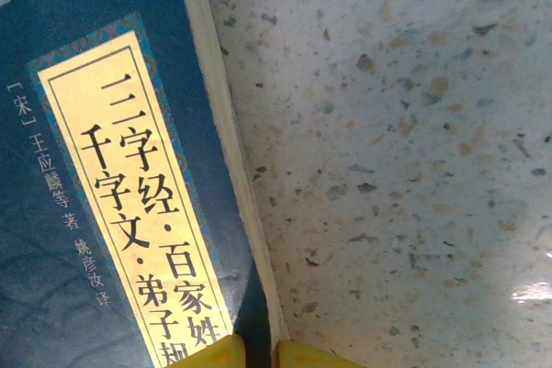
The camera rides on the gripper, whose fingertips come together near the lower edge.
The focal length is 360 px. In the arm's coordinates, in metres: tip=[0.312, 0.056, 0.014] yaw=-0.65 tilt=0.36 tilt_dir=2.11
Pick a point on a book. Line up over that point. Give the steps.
Book: at (84, 229)
Spot straight below the gripper: (264, 357)
Error right in the picture ~ -0.047 m
Error up in the picture ~ 0.032 m
Picture right, in the arm's axes = (cos(yaw), sin(yaw)) = (cos(-0.65), sin(-0.65)) = (0.796, -0.605)
Picture up, in the arm's axes = (-sin(yaw), cos(yaw)) = (0.605, 0.796)
Move = error right * picture right + error up * picture up = -0.047 * (0.796, -0.605) + 0.032 * (0.605, 0.796) = (-0.018, 0.054) m
Goal = tip + move = (0.312, 0.056) + (-0.018, 0.054) = (0.294, 0.110) m
Distance to move = sqrt((-0.018)**2 + 0.054**2) = 0.057 m
Already lined up (within 0.02 m)? 0.057 >= 0.02, so no
